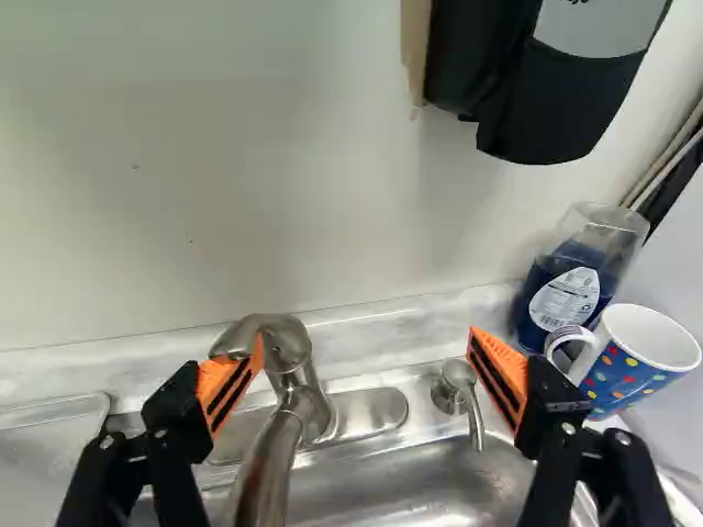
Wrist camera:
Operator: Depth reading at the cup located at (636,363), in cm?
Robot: Approx. 25.5 cm.
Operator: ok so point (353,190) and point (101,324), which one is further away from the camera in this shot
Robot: Point (101,324).
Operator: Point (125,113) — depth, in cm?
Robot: Approx. 19.2 cm.
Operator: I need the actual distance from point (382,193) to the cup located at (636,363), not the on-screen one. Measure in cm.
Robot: Approx. 30.7 cm.
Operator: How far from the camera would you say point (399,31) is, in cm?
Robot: Approx. 19.4 cm.
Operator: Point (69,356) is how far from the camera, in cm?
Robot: Approx. 31.6 cm.
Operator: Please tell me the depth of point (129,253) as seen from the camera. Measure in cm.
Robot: Approx. 26.2 cm.
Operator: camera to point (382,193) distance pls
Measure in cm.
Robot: Approx. 27.6 cm.
